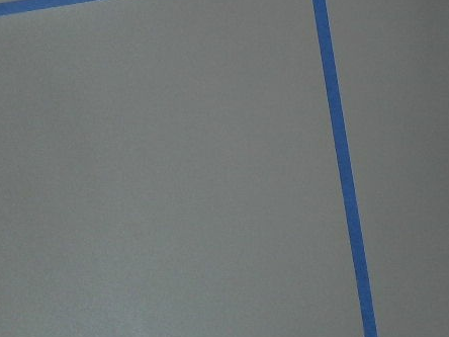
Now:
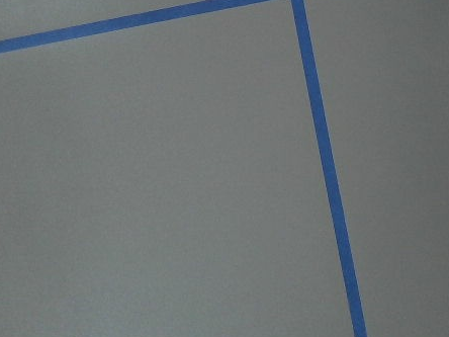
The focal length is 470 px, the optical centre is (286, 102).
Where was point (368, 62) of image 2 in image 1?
[386, 37]
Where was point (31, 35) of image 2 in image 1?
out of view
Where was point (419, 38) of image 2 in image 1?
[439, 15]
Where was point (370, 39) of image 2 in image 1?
[389, 14]
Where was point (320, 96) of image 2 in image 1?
[334, 71]
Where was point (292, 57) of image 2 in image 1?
[307, 30]
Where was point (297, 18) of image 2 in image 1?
out of view
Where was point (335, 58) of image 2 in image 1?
[351, 32]
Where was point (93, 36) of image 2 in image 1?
[100, 1]
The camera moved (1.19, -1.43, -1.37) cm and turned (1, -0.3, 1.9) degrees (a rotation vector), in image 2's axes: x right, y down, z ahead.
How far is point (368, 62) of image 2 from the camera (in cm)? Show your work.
Match in image 1: (386, 37)
Lens distortion: small
With the camera's turn undone = (386, 37) rotated by (-1, 0.3, -1.9) degrees = (386, 42)
Disparity in y = 42 - 62 = -20 px
Pixels from centre = 42 - 102 = -60 px
Depth = (focal length * move down - pixels from centre * move ahead) / disparity = (470 * (-1.43) - (-60) * (-1.37)) / (-20) = (-672.1 - 82.2) / (-20) = -754.3 / (-20) = 37.7 cm
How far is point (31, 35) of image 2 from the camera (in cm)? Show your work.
Match in image 1: out of view, so can't triangulate
Depth by eye ≈ 39.1 cm
